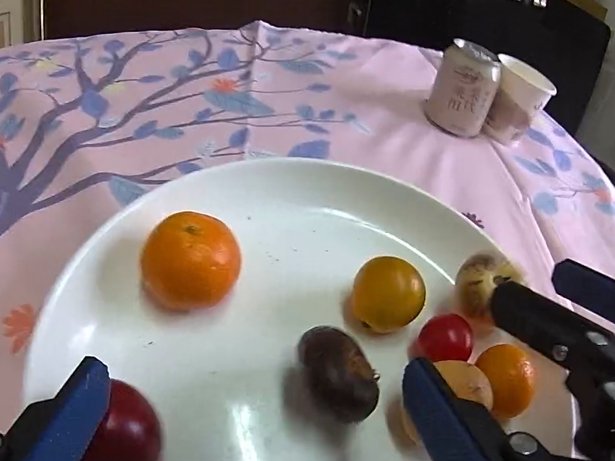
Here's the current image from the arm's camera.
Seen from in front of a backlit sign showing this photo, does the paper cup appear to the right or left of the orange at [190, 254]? Right.
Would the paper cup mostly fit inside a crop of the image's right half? Yes.
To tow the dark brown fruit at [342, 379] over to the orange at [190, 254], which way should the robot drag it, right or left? Left.
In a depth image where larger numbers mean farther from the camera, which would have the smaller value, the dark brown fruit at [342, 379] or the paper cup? The dark brown fruit.
